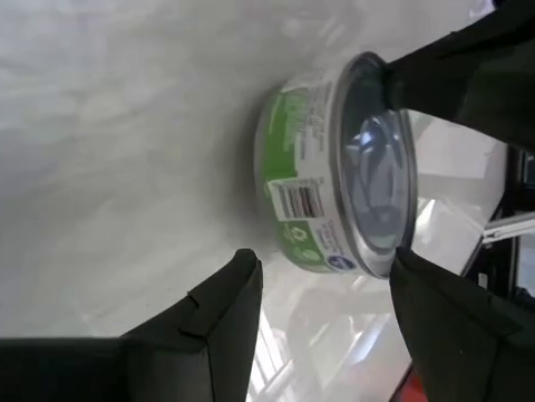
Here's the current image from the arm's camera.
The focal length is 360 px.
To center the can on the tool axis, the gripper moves 0 inches right and 1 inch up.
